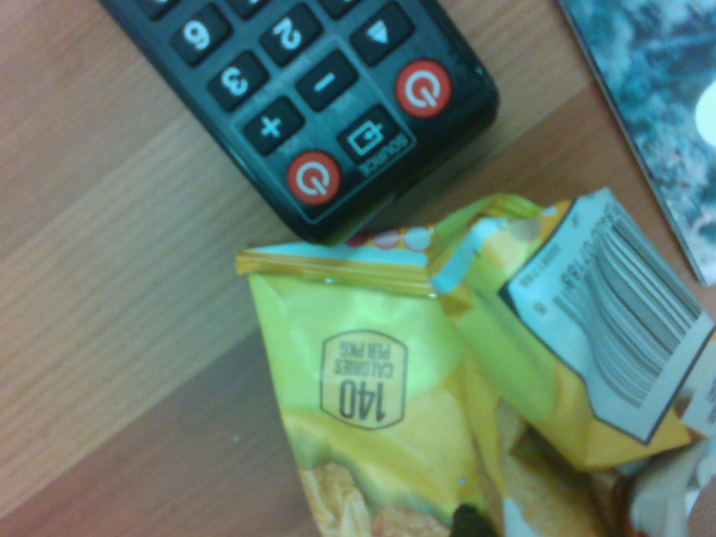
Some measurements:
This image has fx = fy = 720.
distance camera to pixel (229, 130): 11cm
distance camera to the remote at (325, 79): 11cm
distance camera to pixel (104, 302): 14cm
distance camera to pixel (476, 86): 11cm
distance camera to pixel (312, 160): 11cm
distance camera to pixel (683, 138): 12cm
